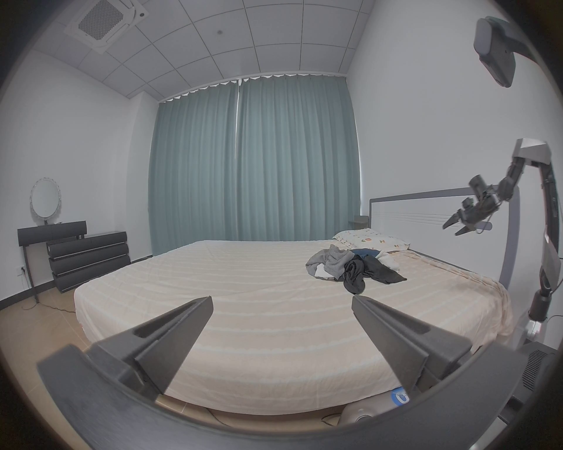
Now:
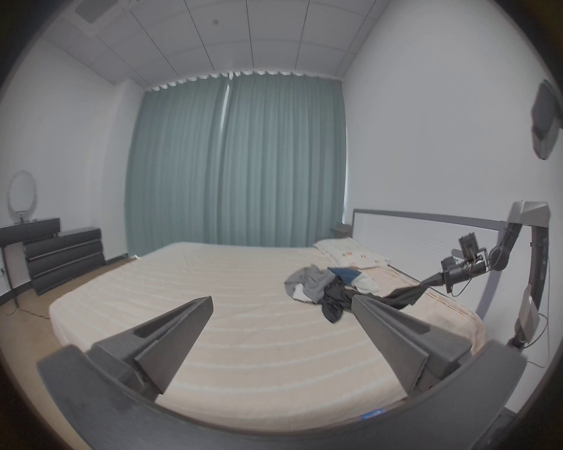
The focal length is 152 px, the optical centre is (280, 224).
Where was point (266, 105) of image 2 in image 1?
[276, 107]
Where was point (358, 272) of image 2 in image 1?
[378, 252]
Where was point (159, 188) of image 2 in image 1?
[181, 192]
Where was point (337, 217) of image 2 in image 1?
[354, 210]
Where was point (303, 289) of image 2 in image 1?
[324, 267]
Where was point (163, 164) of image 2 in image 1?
[183, 170]
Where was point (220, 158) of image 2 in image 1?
[237, 160]
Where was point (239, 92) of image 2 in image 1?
[249, 97]
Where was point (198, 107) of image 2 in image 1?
[212, 115]
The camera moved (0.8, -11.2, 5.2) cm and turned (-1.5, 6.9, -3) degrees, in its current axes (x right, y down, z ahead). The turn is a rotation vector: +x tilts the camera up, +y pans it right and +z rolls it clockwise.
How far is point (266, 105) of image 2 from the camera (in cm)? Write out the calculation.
Same point in image 1: (276, 107)
Lens distortion: too large to triangulate
Depth ≈ 173.2 cm
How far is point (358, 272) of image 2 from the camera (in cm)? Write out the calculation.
Same point in image 1: (378, 252)
Lens distortion: too large to triangulate
Depth ≈ 77.1 cm
